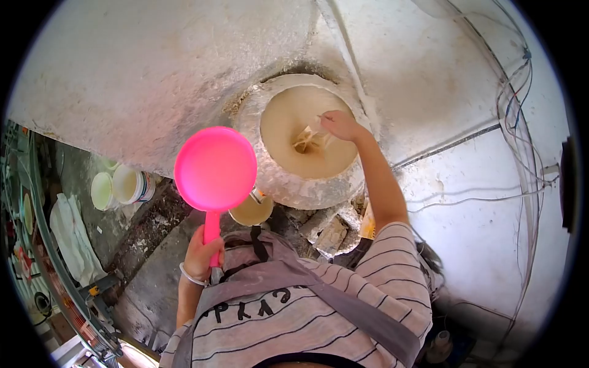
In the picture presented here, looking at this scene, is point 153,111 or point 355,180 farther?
point 355,180

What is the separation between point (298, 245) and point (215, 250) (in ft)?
3.582

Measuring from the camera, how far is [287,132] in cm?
74.6

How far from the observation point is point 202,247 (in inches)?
12.39

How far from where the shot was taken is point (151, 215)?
1.244m

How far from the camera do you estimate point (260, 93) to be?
609 mm

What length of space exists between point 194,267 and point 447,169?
819mm

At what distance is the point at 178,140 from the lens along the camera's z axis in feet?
1.697

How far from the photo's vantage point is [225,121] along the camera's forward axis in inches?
26.97

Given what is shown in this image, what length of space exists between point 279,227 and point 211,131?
109.0 cm

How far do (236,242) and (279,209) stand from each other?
2.634ft

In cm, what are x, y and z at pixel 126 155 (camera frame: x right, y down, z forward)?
(-40.3, -7.6, 33.9)

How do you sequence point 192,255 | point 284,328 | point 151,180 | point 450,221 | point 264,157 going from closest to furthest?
1. point 284,328
2. point 192,255
3. point 264,157
4. point 450,221
5. point 151,180

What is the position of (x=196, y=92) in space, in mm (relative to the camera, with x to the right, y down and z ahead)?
(-239, -245, 413)

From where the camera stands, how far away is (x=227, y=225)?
4.203ft

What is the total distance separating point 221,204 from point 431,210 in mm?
913

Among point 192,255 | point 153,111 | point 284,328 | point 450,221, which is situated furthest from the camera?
point 450,221

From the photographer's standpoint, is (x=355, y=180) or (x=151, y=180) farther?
(x=151, y=180)

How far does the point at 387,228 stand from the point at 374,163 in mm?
129

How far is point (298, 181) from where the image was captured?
571mm

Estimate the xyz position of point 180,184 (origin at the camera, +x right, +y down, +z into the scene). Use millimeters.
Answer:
(-229, -1, 359)

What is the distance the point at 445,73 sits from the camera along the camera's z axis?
0.289m

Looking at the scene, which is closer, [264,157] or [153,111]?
[153,111]
